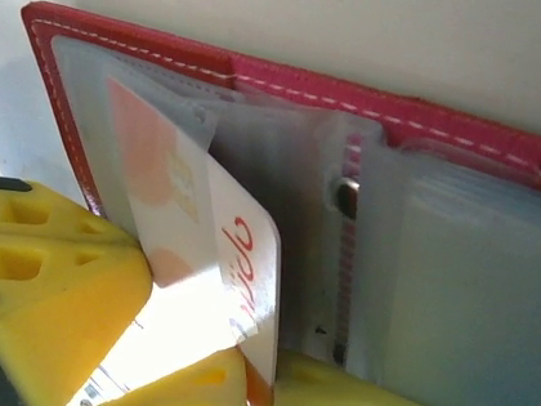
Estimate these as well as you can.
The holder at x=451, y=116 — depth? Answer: approx. 5.6cm
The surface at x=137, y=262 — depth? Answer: approx. 11.8cm
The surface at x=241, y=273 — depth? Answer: approx. 7.6cm
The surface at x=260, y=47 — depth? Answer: approx. 7.2cm
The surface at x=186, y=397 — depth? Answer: approx. 7.2cm
